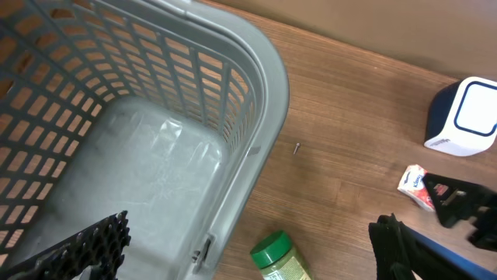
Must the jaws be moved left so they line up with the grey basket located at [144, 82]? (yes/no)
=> Yes.
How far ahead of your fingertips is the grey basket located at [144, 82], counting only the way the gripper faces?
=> Around 11.7 inches to go.
